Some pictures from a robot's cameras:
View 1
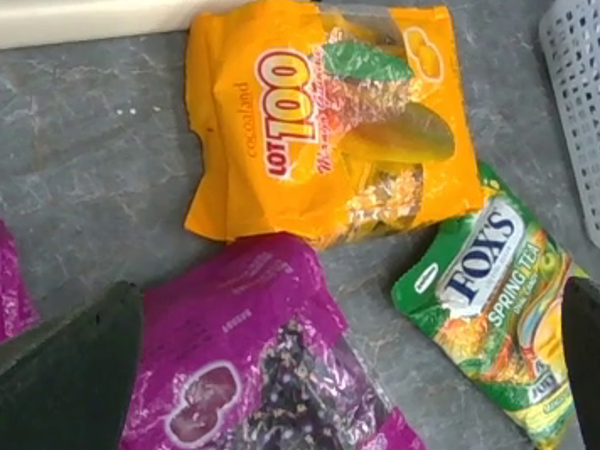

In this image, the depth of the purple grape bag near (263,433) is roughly 33 cm.
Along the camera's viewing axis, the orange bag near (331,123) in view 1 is 39 cm out.
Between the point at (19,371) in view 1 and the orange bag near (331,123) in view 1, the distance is 31 cm.
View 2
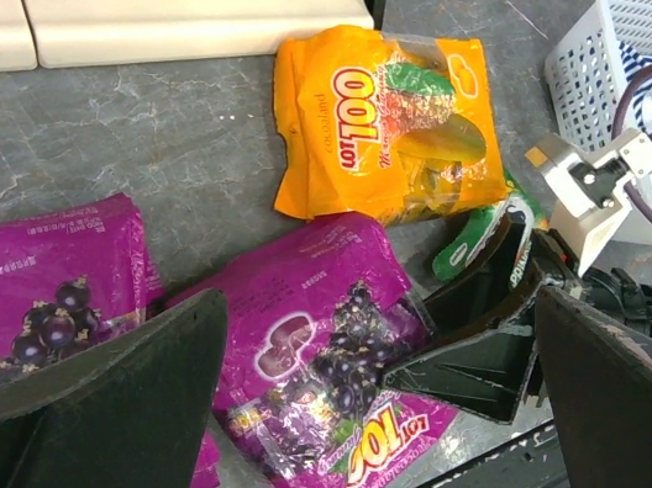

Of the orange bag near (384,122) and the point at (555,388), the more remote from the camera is the orange bag near (384,122).
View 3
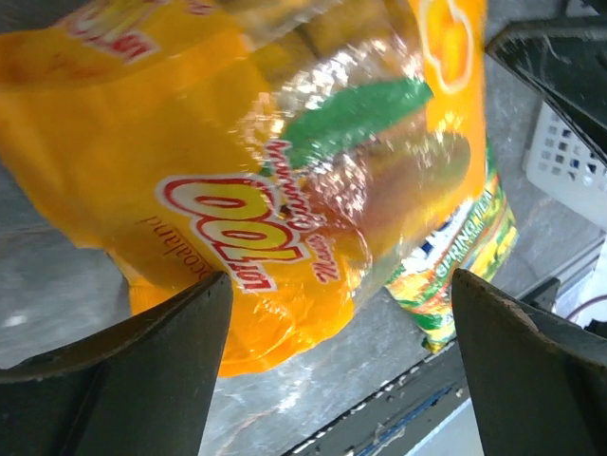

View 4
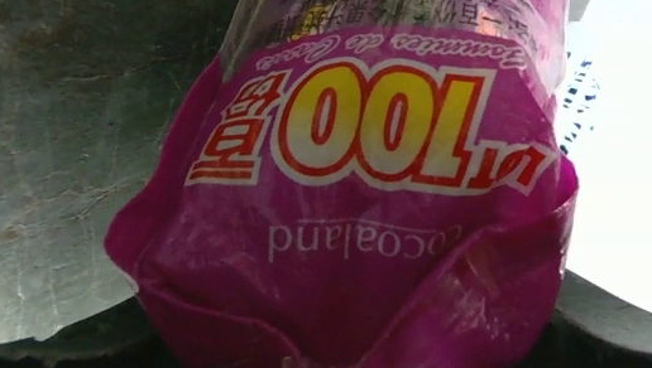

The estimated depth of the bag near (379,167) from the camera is 8 cm.
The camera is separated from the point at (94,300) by 16 cm.
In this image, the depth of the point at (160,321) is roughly 8 cm.
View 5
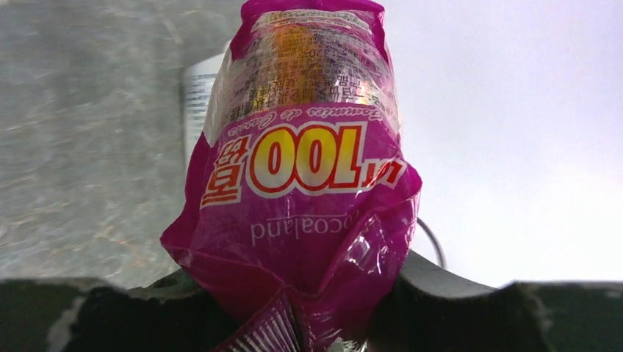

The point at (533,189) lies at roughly 71 cm from the camera.
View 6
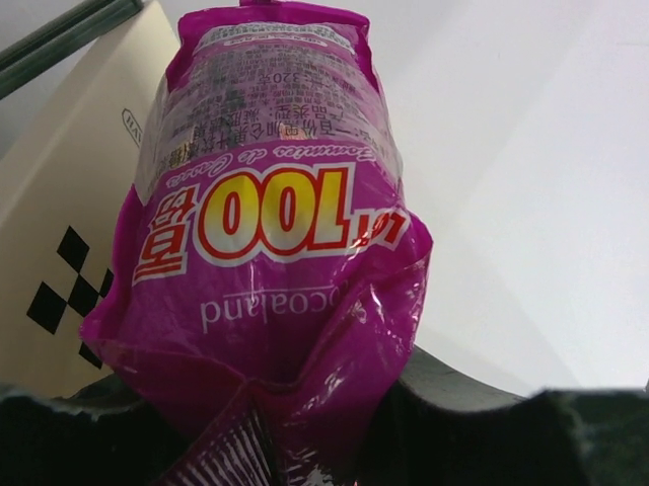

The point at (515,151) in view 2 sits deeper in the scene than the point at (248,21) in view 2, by 13 cm.
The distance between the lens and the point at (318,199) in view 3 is 12 cm.
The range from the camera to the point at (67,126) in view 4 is 12 cm.
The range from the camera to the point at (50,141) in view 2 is 33 cm.
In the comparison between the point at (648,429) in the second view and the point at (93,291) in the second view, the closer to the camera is the point at (648,429) in the second view.
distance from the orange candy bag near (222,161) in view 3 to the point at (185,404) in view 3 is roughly 6 cm
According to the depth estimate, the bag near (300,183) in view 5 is 8 cm from the camera.
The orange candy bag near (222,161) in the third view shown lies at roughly 11 cm from the camera.
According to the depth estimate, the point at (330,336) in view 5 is 8 cm from the camera.
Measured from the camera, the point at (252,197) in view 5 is 8 cm away.
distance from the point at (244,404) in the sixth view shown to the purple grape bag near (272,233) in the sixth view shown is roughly 3 cm
